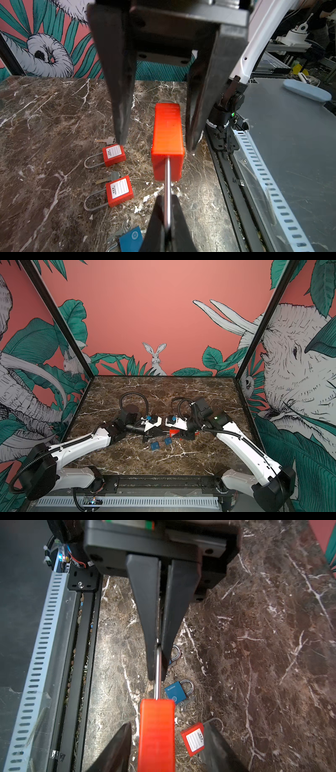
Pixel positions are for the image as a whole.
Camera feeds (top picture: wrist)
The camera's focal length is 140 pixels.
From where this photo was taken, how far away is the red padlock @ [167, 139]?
91 mm
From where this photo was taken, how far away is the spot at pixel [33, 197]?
270 mm
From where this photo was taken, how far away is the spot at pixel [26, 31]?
509 mm
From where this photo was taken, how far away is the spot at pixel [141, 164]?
334 mm
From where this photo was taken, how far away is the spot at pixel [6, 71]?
558 mm
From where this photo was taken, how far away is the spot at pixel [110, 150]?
328 mm
